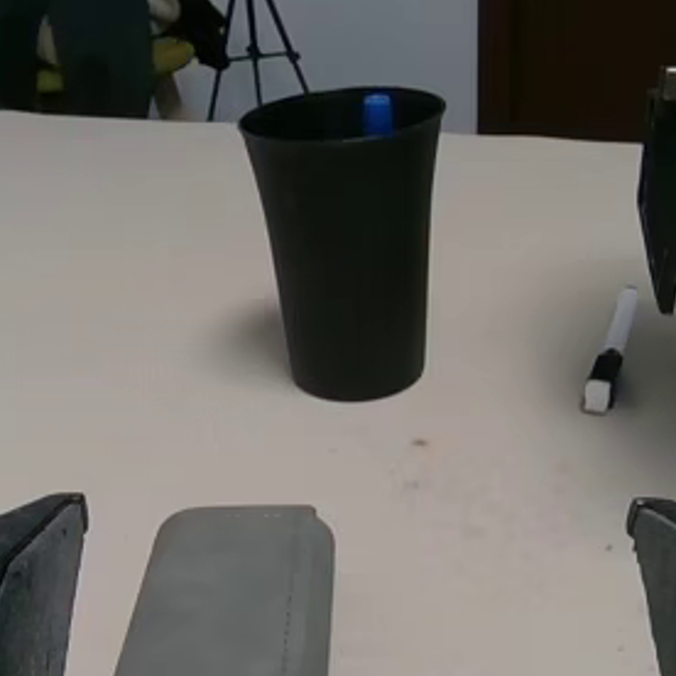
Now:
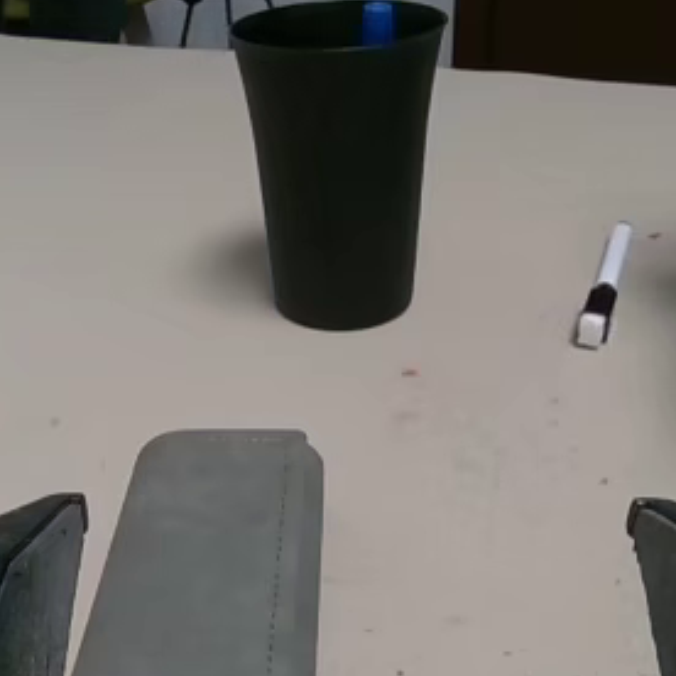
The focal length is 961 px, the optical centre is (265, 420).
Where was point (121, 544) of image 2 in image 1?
[138, 622]
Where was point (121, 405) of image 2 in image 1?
[143, 480]
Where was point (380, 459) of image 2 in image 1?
[391, 529]
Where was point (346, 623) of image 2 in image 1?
out of view
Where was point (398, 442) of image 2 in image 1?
[408, 512]
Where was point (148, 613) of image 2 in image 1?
out of view
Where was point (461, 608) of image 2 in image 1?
out of view
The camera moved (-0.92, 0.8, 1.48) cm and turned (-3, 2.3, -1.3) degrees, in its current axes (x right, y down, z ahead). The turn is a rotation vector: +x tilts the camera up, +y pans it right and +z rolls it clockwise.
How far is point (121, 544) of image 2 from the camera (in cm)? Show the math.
In image 1: (138, 622)
Lens distortion: small
With the camera's turn undone = (138, 622) rotated by (3, -2.3, 1.3) degrees = (96, 568)
Shift in x = 96 − 121 = -25 px
Pixels from centre = 96 − 265 = -169 px
Depth = (focal length × move right − pixels from centre × move ahead) / shift = (961 × (-0.92) − (-169) × 1.48) / (-25) = (-884.12 − (-250.12)) / (-25) = -634 / (-25) = 25.4 cm
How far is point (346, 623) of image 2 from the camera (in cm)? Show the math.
In image 1: out of view, so can't triangulate
Estimated depth ≈ 26.3 cm
